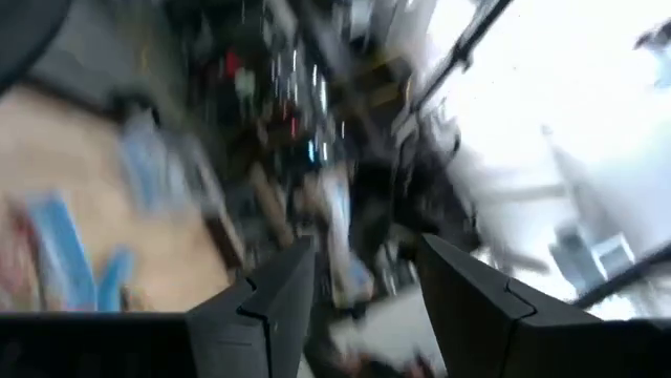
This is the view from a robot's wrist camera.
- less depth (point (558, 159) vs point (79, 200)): point (79, 200)
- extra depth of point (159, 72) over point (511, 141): 4 feet
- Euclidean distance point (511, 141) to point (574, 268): 4 feet
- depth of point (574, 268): 10 feet
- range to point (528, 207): 11 feet
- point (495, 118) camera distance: 10 feet
